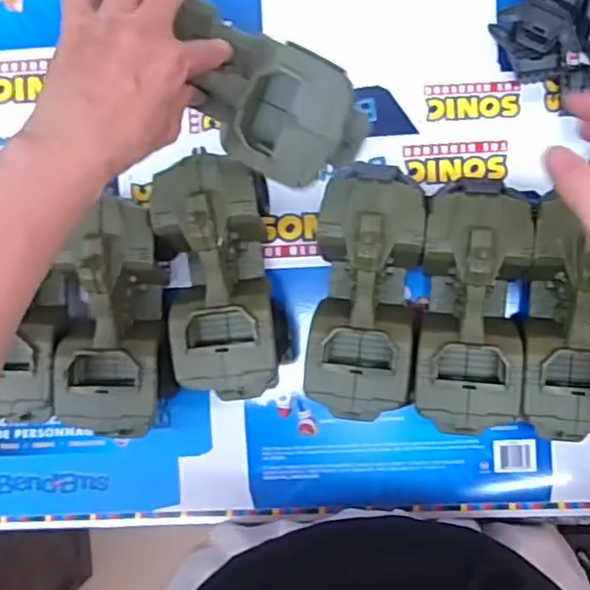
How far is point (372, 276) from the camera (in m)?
0.462
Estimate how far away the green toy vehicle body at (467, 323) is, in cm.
49.6
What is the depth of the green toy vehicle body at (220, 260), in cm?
50.3
